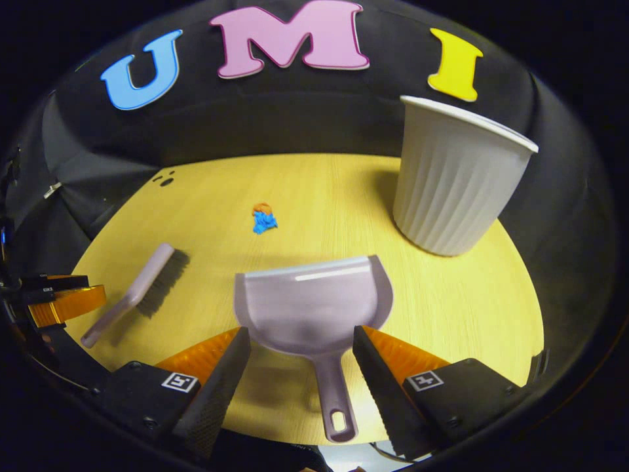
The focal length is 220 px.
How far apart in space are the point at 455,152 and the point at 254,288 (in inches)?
12.24

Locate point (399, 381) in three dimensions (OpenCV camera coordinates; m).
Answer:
(0.040, 0.074, 0.067)

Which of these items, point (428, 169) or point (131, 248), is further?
point (131, 248)

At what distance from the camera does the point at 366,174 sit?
0.48m

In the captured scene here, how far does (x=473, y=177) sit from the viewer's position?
18.1 centimetres

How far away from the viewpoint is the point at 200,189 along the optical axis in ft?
1.58

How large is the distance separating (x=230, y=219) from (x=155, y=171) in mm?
562

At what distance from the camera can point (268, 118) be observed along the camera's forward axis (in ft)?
1.56

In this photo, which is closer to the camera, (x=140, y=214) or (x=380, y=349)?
(x=380, y=349)

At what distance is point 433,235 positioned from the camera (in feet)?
0.86

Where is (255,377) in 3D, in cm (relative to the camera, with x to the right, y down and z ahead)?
(-6.5, 18.5, 18.2)

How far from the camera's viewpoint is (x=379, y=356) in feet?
0.31

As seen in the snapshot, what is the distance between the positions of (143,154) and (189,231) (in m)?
0.53

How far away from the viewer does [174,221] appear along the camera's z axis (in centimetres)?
39.0

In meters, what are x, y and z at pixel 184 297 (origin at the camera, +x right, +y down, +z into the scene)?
(-0.196, 0.106, 0.260)

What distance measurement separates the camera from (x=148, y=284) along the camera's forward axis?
0.723 ft

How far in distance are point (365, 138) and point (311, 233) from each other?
1.255 ft

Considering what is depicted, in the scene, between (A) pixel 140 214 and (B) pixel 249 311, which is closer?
(B) pixel 249 311

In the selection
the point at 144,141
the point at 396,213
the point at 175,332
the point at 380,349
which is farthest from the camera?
the point at 144,141

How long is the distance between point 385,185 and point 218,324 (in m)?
0.44

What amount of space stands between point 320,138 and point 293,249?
1.303 ft

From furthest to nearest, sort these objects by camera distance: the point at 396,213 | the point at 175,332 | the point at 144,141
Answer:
the point at 144,141
the point at 396,213
the point at 175,332

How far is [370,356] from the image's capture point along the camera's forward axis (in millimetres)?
97
